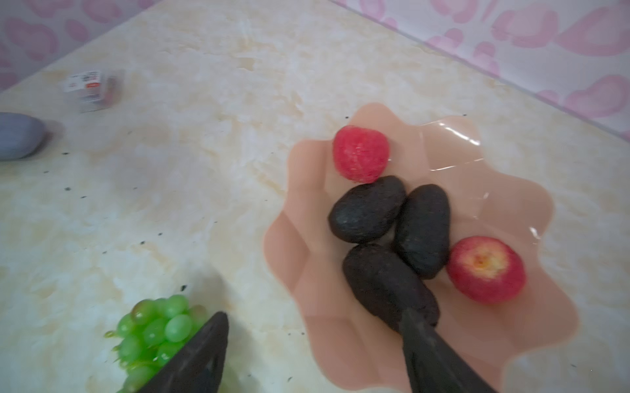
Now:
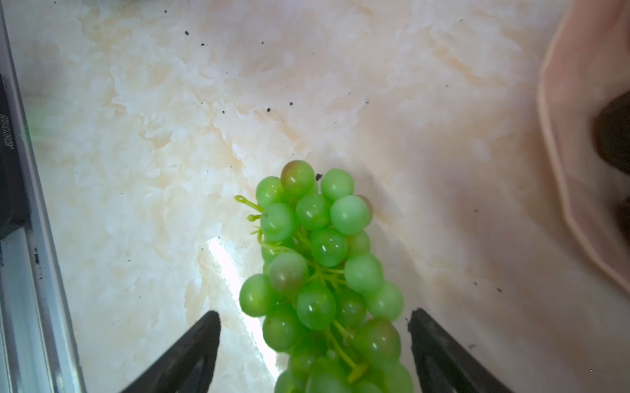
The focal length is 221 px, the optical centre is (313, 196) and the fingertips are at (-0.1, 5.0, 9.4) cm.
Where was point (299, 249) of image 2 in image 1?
[149, 361]
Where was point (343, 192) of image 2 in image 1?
[177, 312]
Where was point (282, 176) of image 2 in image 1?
[132, 313]
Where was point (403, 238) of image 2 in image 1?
[243, 317]
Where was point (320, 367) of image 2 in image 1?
out of view
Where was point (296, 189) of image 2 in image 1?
[142, 321]
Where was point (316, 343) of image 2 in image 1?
out of view
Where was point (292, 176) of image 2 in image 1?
[139, 312]
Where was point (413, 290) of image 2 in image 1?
[252, 351]
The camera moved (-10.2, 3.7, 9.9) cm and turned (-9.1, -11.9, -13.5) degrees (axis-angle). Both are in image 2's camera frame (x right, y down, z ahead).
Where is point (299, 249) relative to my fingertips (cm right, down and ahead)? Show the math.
Same point in image 1: (149, 361)
Lens distortion: small
Corrected for the turn = (149, 361) rotated by (9.1, 11.9, 13.5) degrees = (198, 268)
Parallax in x = 198 - 299 = -101 px
Pixels from centre = 198 - 313 = -115 px
Depth = (focal length * move right - pixels from centre * move ahead) / parallax = (221 * (-10.2) - (-115) * 9.9) / (-101) = (-2254.2 - (-1138.5)) / (-101) = -1115.7 / (-101) = 11.0 cm
Right of the camera = (x - centre x) * depth / focal length = (299 - 313) * 11.0 / 221 = -0.7 cm
Down from the camera = (y - centre y) * depth / focal length = (249 - 196) * 11.0 / 221 = 2.6 cm
From the fingertips = (right, down, depth) - fingertips = (-0.7, 2.6, 11.0) - (-0.1, 5.0, 9.4) = (-0.6, -2.4, 1.6) cm
Between the fingers? no
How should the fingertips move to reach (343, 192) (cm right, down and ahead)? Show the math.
Same point in image 1: (177, 312)
Lens distortion: small
Corrected for the turn = (177, 312) rotated by (9.1, 11.9, 13.5) degrees = (223, 237)
Parallax in x = 223 - 343 = -120 px
Pixels from centre = 223 - 313 = -90 px
Depth = (focal length * move right - pixels from centre * move ahead) / parallax = (221 * (-10.2) - (-90) * 9.9) / (-120) = (-2254.2 - (-891)) / (-120) = -1363.2 / (-120) = 11.4 cm
Right of the camera = (x - centre x) * depth / focal length = (343 - 313) * 11.4 / 221 = 1.5 cm
Down from the camera = (y - centre y) * depth / focal length = (192 - 196) * 11.4 / 221 = -0.2 cm
From the fingertips = (right, down, depth) - fingertips = (1.5, -0.2, 11.4) - (-0.1, 5.0, 9.4) = (1.6, -5.2, 2.0) cm
Between the fingers? no
